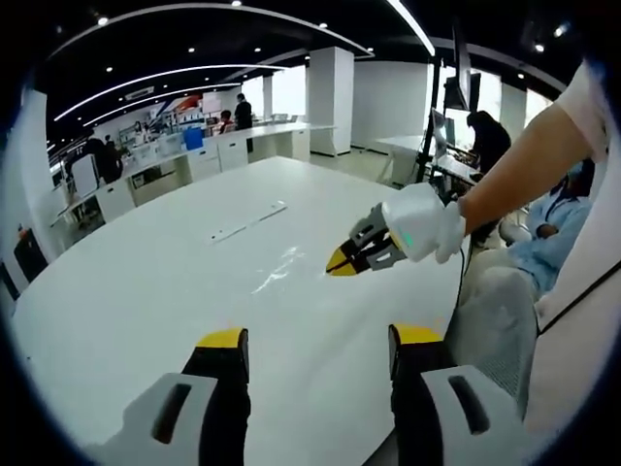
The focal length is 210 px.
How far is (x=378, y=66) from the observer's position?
336.9 cm

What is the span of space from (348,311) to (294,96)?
18.835 ft

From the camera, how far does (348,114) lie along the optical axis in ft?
12.912

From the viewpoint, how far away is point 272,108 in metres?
5.180

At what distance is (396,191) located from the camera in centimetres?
82.7

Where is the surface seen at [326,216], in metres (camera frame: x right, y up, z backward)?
(0.033, 0.051, -0.634)

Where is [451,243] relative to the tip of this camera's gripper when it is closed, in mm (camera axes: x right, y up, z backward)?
(133, 41, -41)

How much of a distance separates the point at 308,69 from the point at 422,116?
3.029m

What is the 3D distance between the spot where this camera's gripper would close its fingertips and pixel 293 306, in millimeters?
257

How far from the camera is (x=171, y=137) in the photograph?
178.6 cm

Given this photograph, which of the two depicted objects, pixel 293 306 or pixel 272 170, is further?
pixel 272 170

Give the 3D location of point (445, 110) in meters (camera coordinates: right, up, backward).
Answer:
(1.154, 1.093, -1.300)

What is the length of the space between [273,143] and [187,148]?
1475 millimetres

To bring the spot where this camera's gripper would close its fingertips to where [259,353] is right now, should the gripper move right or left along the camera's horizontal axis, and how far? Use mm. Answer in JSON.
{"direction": "left", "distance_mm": 88}

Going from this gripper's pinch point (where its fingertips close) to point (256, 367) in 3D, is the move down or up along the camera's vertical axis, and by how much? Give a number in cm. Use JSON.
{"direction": "down", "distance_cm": 15.7}

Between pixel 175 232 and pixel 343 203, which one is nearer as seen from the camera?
pixel 175 232

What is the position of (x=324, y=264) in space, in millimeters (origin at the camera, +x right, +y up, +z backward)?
(20, -70, -460)

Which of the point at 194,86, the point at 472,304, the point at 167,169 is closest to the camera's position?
the point at 472,304

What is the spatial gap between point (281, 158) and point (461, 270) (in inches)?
44.68

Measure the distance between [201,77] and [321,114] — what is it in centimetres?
436.9

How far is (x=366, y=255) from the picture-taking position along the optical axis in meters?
0.270

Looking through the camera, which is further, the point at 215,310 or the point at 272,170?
the point at 272,170

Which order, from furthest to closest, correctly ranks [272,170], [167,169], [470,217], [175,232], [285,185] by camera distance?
[167,169] → [272,170] → [285,185] → [175,232] → [470,217]

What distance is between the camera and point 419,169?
0.904 m

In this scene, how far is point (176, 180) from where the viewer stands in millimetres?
3259

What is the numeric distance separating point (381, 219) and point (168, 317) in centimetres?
42.5

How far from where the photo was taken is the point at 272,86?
4822 millimetres
